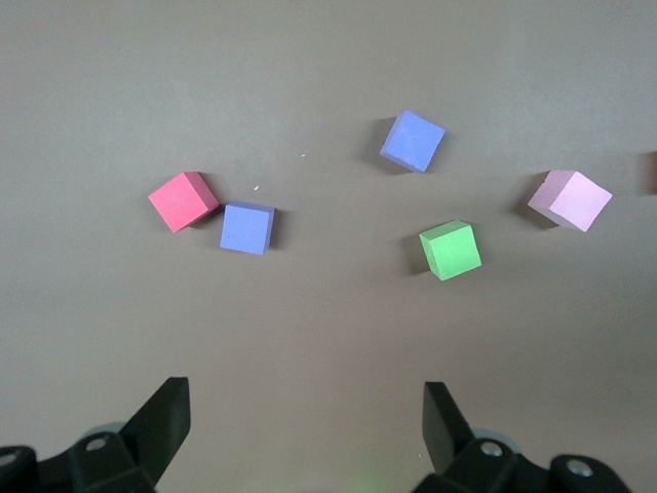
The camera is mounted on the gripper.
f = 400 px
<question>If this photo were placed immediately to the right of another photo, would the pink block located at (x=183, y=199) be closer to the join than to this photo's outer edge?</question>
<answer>yes</answer>
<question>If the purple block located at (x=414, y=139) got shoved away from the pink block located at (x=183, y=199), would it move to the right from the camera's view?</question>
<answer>yes</answer>
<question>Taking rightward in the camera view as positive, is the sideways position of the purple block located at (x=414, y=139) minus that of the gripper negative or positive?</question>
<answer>positive</answer>
